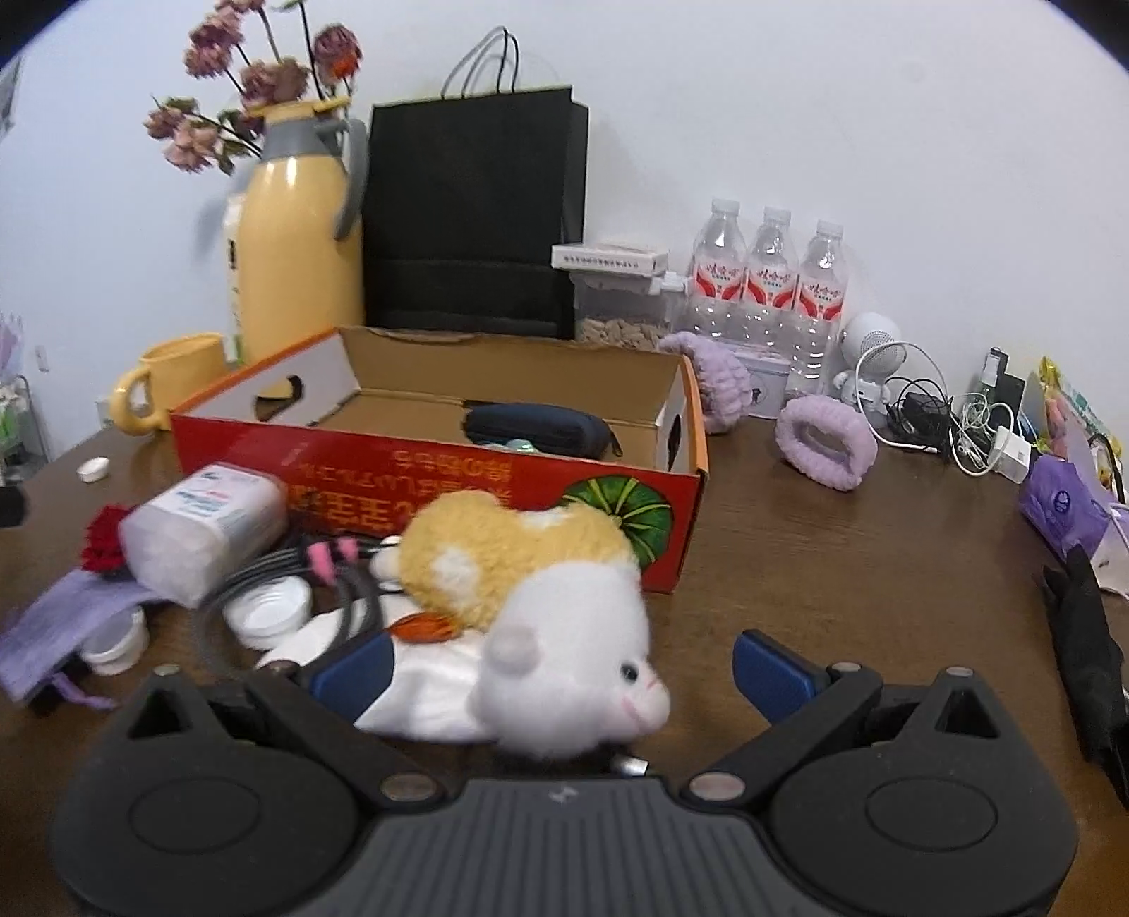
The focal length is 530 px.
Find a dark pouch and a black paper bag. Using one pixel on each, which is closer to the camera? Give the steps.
Dark pouch: at (540, 424), depth: about 29.6 cm
Black paper bag: at (473, 212), depth: about 50.2 cm
Compare the depths: 29.6 < 50.2
Answer: dark pouch
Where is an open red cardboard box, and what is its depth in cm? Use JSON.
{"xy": [438, 480], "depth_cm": 25.2}
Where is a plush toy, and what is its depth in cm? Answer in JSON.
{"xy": [523, 593], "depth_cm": 17.8}
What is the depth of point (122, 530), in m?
0.21
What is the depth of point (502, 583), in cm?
19.9
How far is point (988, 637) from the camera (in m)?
0.24
